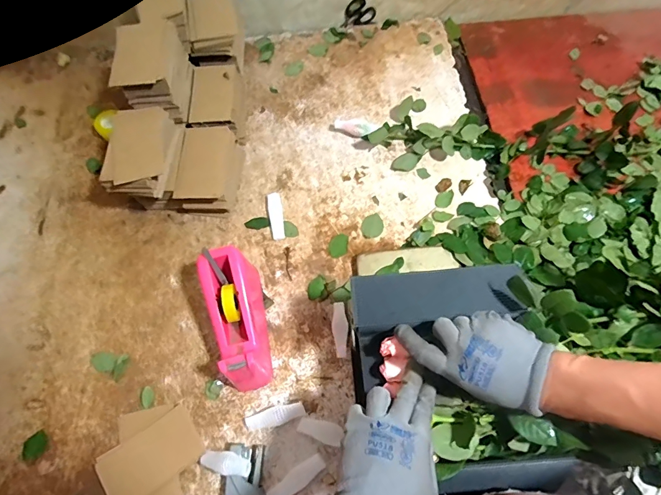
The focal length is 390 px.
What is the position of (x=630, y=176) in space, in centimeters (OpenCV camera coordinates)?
(56.5, -13.4, 73.8)

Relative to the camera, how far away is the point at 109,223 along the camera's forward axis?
72.7 centimetres

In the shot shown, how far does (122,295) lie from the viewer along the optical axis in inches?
26.31

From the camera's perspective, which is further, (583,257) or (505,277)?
(583,257)

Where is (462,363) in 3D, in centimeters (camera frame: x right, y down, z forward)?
(13.3, 11.6, 39.1)

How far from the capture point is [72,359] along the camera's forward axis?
62.4cm

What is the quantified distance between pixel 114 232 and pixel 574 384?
2.409 ft

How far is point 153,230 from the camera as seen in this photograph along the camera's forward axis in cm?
71.7

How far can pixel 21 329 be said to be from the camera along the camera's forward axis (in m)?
0.649

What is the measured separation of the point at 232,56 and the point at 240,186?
0.889 feet

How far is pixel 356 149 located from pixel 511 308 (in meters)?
0.449

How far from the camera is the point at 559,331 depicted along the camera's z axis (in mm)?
450

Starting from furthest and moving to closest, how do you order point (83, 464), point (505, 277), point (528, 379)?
point (83, 464) > point (505, 277) > point (528, 379)

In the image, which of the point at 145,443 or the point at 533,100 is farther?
the point at 533,100

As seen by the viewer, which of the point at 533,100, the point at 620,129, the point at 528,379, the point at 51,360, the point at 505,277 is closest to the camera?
the point at 528,379

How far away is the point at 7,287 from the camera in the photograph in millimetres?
682

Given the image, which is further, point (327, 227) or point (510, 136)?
point (510, 136)

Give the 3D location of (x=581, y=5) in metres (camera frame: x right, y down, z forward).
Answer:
(0.594, -0.574, 0.929)

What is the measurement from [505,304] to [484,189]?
0.324 m

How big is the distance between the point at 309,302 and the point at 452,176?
1.195 feet

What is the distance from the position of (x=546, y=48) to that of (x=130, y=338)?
1049 millimetres

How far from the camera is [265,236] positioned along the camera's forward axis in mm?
707

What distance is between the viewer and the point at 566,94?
2.724ft
